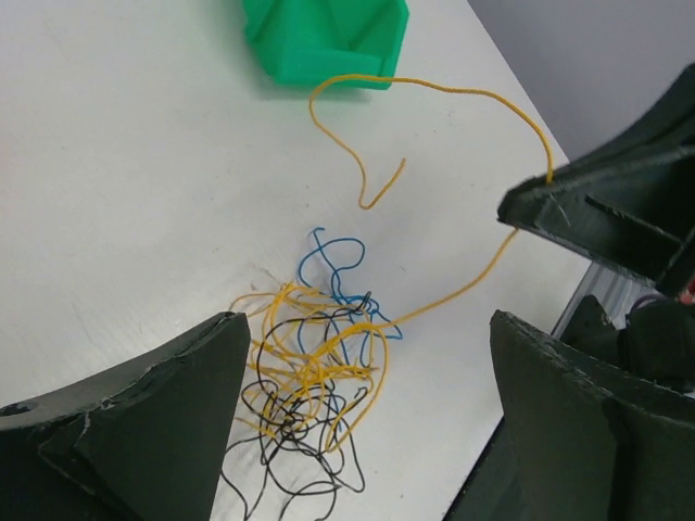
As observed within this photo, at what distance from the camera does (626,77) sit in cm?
59.9

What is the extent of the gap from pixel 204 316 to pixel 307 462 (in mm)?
121

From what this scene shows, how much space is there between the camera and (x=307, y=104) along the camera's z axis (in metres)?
0.417

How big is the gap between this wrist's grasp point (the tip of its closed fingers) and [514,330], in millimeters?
48

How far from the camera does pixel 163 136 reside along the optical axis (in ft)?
1.101

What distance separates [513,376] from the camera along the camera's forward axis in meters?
0.106

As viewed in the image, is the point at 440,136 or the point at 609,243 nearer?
the point at 609,243

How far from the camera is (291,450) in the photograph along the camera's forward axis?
1.036ft

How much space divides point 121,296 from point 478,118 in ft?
1.438

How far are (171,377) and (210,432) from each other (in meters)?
0.020

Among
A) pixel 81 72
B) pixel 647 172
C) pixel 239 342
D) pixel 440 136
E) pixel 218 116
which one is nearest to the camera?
pixel 239 342

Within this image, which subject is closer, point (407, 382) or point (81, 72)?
point (81, 72)

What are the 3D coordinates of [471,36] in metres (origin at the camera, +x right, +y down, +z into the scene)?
(0.162, -0.293, 0.607)

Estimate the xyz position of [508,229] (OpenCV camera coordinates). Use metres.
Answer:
(0.181, -0.035, 0.520)

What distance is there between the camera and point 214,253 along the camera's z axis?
329 millimetres

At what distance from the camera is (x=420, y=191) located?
0.462 metres

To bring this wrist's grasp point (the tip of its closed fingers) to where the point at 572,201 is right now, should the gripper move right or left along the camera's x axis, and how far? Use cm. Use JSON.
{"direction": "right", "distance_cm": 9.2}

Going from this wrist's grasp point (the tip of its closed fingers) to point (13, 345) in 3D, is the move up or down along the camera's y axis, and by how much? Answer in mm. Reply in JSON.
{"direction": "down", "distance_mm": 25}

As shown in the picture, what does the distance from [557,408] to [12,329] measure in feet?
0.910

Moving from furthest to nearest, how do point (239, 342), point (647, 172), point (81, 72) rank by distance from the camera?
1. point (81, 72)
2. point (647, 172)
3. point (239, 342)

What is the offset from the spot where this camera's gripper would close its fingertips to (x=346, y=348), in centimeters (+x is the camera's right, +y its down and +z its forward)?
(-0.7, 4.8, 21.3)

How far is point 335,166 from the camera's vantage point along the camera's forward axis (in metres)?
0.411

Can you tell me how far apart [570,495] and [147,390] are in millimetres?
74

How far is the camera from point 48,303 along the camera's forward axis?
26.8cm

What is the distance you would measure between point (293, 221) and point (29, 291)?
17.6 cm

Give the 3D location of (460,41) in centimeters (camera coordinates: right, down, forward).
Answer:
(14.3, -27.5, 58.6)
